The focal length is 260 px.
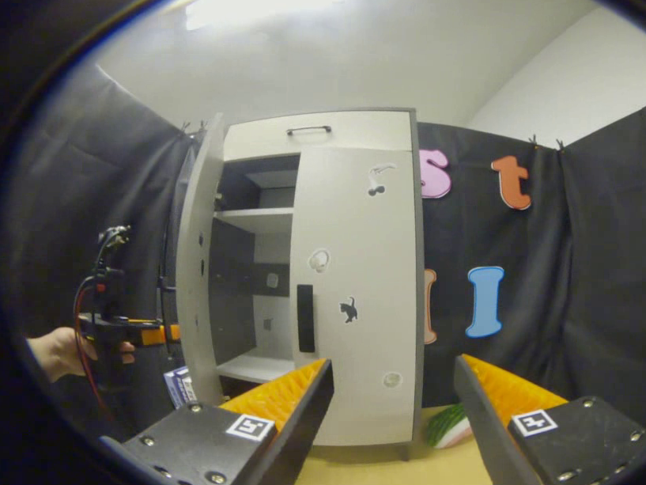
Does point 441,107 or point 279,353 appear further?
point 441,107

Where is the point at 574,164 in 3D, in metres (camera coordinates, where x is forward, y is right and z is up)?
(0.713, 1.157, 0.473)

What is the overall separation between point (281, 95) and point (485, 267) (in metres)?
2.44

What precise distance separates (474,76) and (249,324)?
2.68 meters

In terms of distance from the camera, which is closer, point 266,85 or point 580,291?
point 580,291

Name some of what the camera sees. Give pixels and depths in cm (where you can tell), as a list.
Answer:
- white cabinet (357, 281): 49.4 cm
- small box (179, 385)

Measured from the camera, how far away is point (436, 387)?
0.75m

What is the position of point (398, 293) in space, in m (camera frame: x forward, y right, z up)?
(0.483, 0.150, -0.116)

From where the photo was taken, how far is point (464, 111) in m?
2.09

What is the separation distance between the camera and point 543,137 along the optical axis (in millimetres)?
996

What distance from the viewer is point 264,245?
0.89 m

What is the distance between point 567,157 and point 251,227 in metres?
1.48

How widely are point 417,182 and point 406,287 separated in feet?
0.89

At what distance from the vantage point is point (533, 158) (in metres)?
0.85

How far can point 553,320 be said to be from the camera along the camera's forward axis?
0.67 metres

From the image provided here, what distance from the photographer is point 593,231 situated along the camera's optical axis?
590 millimetres

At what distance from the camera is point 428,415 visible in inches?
27.55

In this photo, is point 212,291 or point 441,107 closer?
point 212,291
